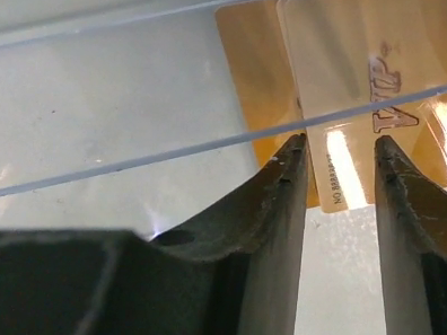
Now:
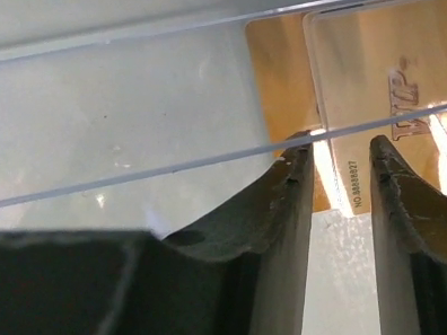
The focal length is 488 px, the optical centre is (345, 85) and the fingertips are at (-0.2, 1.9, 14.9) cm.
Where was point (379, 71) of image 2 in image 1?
[359, 58]
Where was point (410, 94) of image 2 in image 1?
[391, 82]
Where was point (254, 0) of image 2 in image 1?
out of view
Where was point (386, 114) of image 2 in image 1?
[365, 103]
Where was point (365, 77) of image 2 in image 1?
[344, 64]
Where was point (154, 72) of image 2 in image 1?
[121, 63]
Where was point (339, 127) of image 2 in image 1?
[315, 116]
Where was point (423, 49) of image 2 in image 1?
[406, 33]
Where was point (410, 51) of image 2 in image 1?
[391, 36]
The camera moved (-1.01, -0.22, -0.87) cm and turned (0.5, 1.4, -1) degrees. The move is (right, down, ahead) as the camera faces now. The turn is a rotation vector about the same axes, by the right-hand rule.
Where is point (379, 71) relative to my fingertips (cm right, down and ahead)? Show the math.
Same point in image 1: (359, 58)
Lens distortion: small
With the camera's turn undone = (359, 58) rotated by (-0.5, -1.4, 1) degrees = (348, 62)
Disparity in x = 348 - 379 = -31 px
Pixels from centre = 348 - 345 = 3 px
Depth = (focal length × move right - pixels from centre × move ahead) / disparity = (488 × (-1.01) - 3 × (-0.87)) / (-31) = (-492.88 - (-2.61)) / (-31) = -490.27 / (-31) = 15.8 cm
Right of the camera = (x - centre x) × depth / focal length = (379 - 345) × 15.8 / 488 = 1.1 cm
Down from the camera = (y - centre y) × depth / focal length = (71 - 85) × 15.8 / 488 = -0.5 cm
From the fingertips = (right, down, depth) - fingertips = (1.1, -0.5, 15.8) - (-0.2, 1.9, 14.9) = (1.3, -2.4, 0.9) cm
Between the fingers? no
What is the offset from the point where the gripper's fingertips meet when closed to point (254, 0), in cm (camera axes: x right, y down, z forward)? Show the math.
Same point in image 1: out of view, so can't triangulate
Estimated depth ≈ 14.4 cm
Right of the camera = (x - centre x) × depth / focal length = (254 - 345) × 14.4 / 488 = -2.7 cm
Down from the camera = (y - centre y) × depth / focal length = (0 - 85) × 14.4 / 488 = -2.5 cm
From the fingertips = (right, down, depth) - fingertips = (-2.7, -2.5, 14.4) - (-0.2, 1.9, 14.9) = (-2.5, -4.4, -0.5) cm
Between the fingers? no
